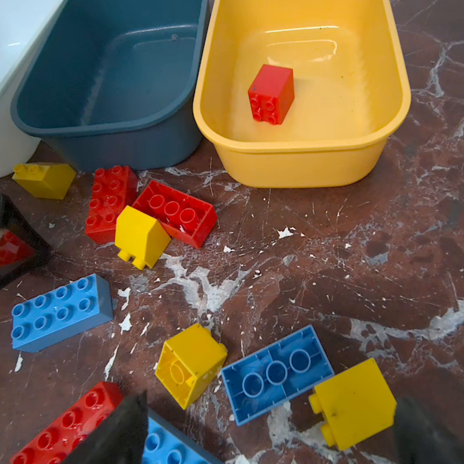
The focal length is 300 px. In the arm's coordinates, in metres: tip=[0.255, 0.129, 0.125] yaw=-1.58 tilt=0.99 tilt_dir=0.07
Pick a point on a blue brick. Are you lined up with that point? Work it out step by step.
Blue brick: pixel (275, 374)
Going straight down, the gripper lands at: (284, 414)
Error right in the image: about -0.004 m
Error up in the image: about 0.021 m
Image right, in the arm's axes = (cos(yaw), sin(yaw)) = (cos(-1.58), sin(-1.58)) = (-0.009, -1.000)
Image up, in the arm's axes = (-sin(yaw), cos(yaw)) = (1.000, -0.009)
Move = error right * image right + error up * image up = -0.004 * (-0.009, -1.000) + 0.021 * (1.000, -0.009) = (0.021, 0.004) m
New position = tip + move = (0.255, 0.129) + (0.021, 0.004) = (0.276, 0.133) m
Distance to move = sqrt(0.021^2 + 0.004^2) = 0.021 m
Lined up (within 0.02 m)? 0.021 >= 0.02, so no
